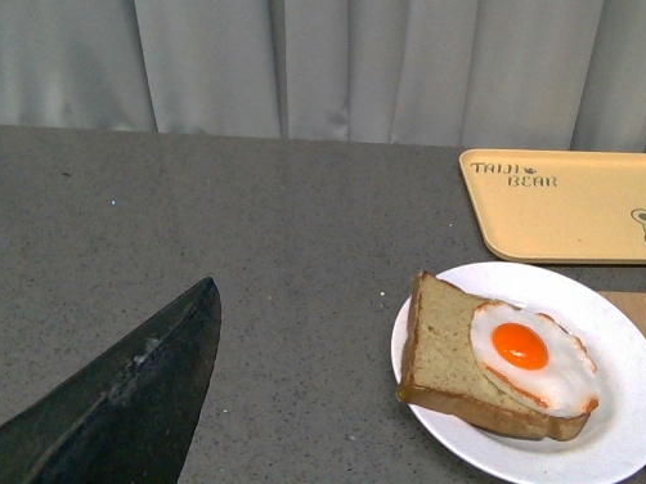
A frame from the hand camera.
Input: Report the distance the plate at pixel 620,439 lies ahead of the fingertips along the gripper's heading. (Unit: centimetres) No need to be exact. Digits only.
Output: 14
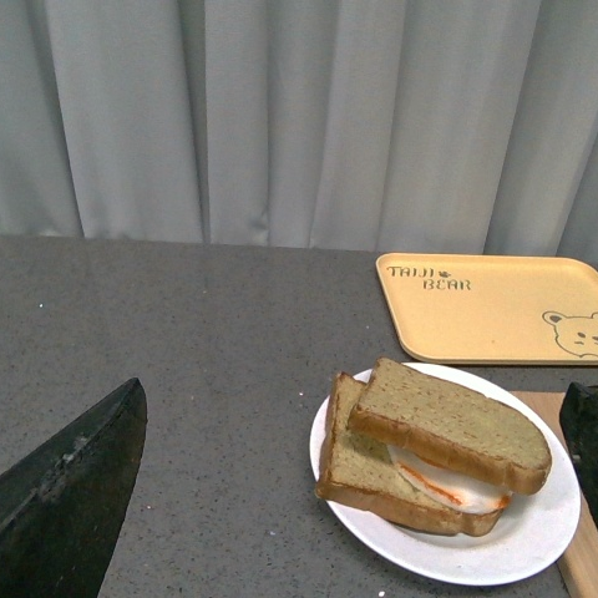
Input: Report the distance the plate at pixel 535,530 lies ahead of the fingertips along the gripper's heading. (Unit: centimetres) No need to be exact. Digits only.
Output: 14
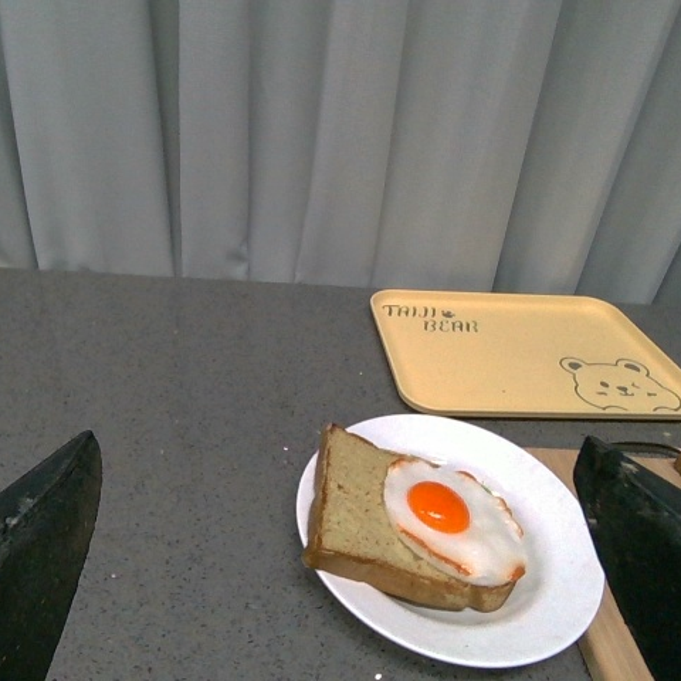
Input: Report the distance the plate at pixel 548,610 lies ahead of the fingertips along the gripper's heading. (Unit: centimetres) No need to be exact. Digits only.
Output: 14
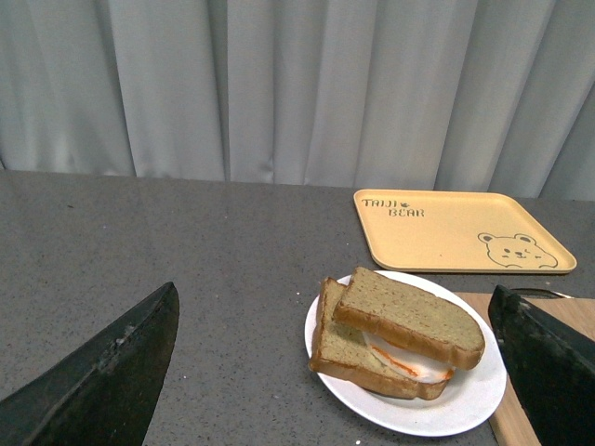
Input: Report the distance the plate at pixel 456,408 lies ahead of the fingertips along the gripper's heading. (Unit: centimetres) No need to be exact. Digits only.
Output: 13
